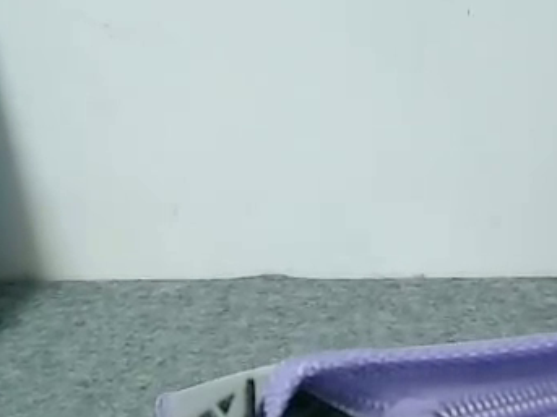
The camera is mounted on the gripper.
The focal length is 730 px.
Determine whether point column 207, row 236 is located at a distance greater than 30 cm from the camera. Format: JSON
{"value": true}
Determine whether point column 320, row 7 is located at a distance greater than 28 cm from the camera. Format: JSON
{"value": true}
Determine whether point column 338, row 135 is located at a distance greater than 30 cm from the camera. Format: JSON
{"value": true}
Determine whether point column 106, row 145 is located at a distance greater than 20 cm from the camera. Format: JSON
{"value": true}
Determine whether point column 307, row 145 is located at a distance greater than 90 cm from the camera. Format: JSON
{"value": false}
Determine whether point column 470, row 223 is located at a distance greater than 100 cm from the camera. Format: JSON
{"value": false}
